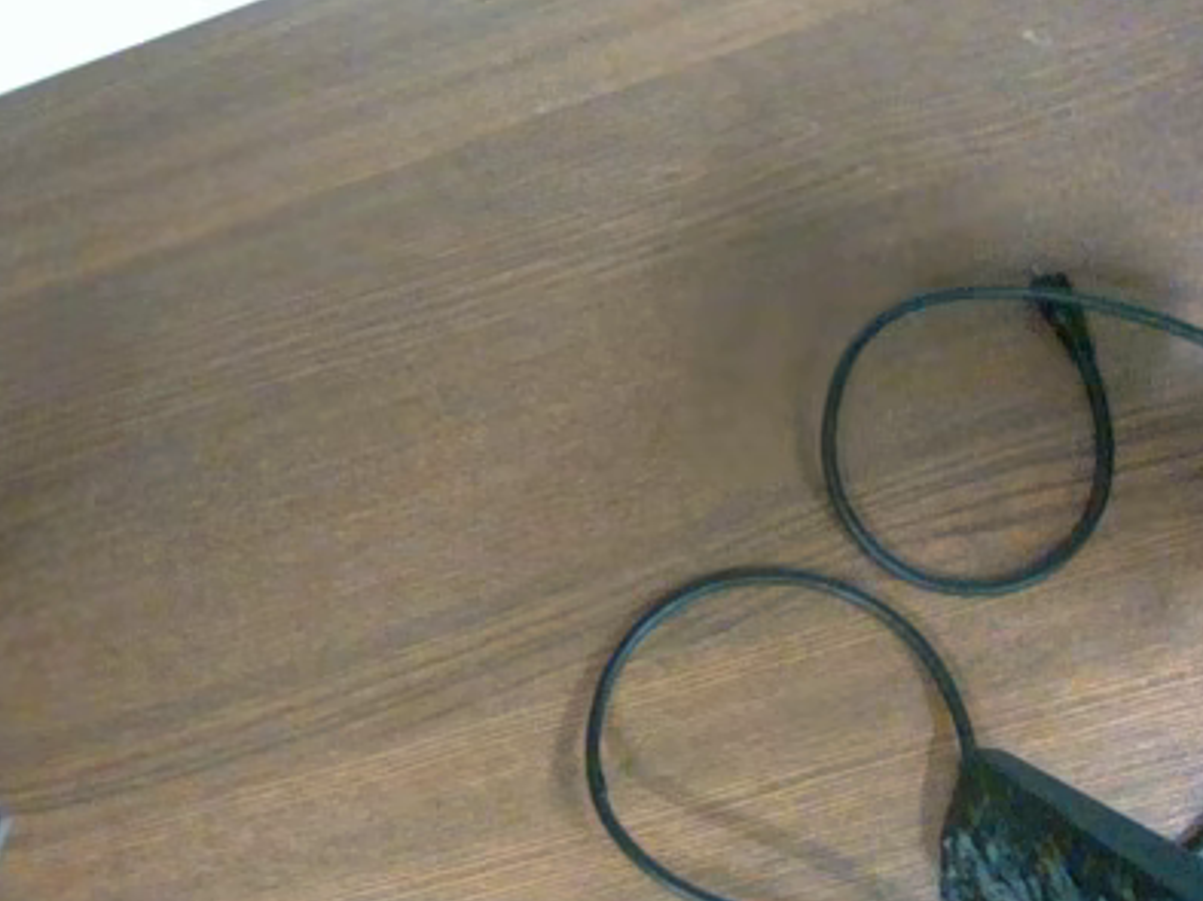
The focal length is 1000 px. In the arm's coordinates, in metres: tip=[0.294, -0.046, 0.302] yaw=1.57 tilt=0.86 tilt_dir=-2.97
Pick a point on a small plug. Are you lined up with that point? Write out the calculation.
Small plug: at (1067, 319)
Spot straight below the gripper: (642, 839)
Gap right in the picture ~ 0.190 m
Gap up in the picture ~ 0.207 m
Picture right, in the arm's axes = (cos(yaw), sin(yaw)) = (cos(1.57), sin(1.57)) = (0.001, 1.000)
Picture up, in the arm's axes = (-sin(yaw), cos(yaw)) = (-1.000, 0.001)
Move = gap right * picture right + gap up * picture up = 0.190 * (0.001, 1.000) + 0.207 * (-1.000, 0.001) = (-0.207, 0.190) m
New position = tip + move = (0.294, -0.046) + (-0.207, 0.190) = (0.087, 0.144) m
Length of the move = sqrt((-0.207)**2 + 0.190**2) = 0.281 m
Lined up (within 0.02 m)? 0.281 >= 0.02, so no
